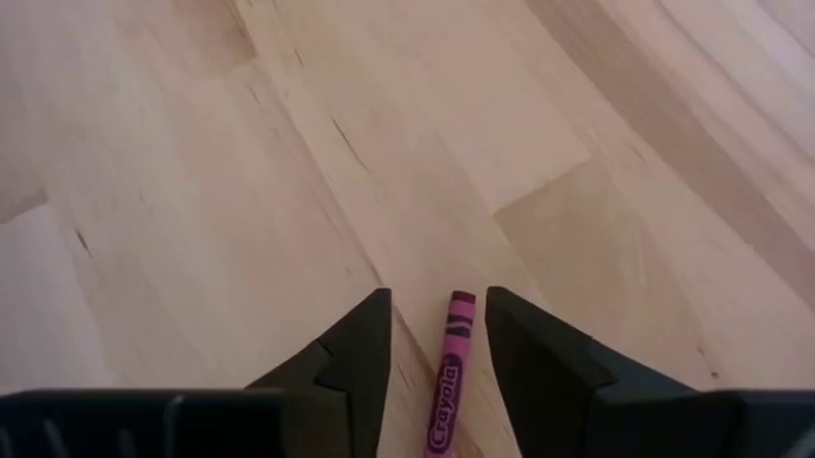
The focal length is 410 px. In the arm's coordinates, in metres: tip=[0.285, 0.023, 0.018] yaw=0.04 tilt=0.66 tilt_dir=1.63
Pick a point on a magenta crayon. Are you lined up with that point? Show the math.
Magenta crayon: pixel (451, 369)
Where the gripper would land if it went straight down: (437, 313)
Error right in the image ≈ 0.003 m
Error up in the image ≈ -0.018 m
Image right, in the arm's axes = (cos(yaw), sin(yaw)) = (cos(0.04), sin(0.04)) = (0.999, 0.040)
Image up, in the arm's axes = (-sin(yaw), cos(yaw)) = (-0.040, 0.999)
Move = error right × image right + error up × image up = 0.003 × (0.999, 0.040) + (-0.018) × (-0.040, 0.999) = (0.004, -0.018) m
Target = tip + move = (0.285, 0.023) + (0.004, -0.018) = (0.289, 0.005) m
Distance to move = √(0.004² + (-0.018)²) = 0.018 m
Lined up (within 0.02 m)? 0.018 < 0.02, so yes
